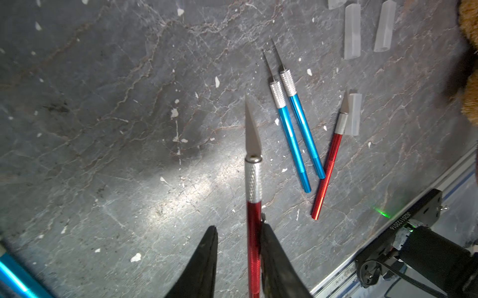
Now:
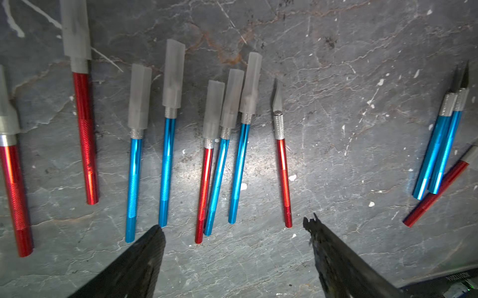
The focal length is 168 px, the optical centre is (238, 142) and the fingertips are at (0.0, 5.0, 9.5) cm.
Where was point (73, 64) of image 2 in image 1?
out of view
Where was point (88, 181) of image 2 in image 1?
out of view
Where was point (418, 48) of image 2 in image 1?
[198, 56]
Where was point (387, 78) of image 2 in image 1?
[180, 105]
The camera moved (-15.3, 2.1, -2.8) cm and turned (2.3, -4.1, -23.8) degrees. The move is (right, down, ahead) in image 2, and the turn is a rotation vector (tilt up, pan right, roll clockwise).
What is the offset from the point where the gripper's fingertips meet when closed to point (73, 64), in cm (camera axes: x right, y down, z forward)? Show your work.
Match in image 1: out of view, so can't triangulate
Depth ≈ 10.1 cm
Right of the camera ≈ -10.0 cm
Down from the camera ≈ -4.4 cm
Offset = (right, down, depth) - fingertips = (-10.0, -4.4, 10.1) - (0.0, 5.0, 9.5) = (-10.0, -9.4, 0.6) cm
Is that point where the fingertips would close? no
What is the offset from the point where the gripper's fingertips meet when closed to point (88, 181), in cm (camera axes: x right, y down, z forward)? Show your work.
Match in image 1: out of view, so can't triangulate
Depth ≈ 12.6 cm
Right of the camera = (x - centre x) * depth / focal length = (88 - 238) * 12.6 / 168 = -11.2 cm
Down from the camera = (y - centre y) * depth / focal length = (181 - 142) * 12.6 / 168 = 2.9 cm
Offset = (right, down, depth) - fingertips = (-11.2, 2.9, 12.6) - (0.0, 5.0, 9.5) = (-11.2, -2.1, 3.1) cm
Is that point where the fingertips would close? no
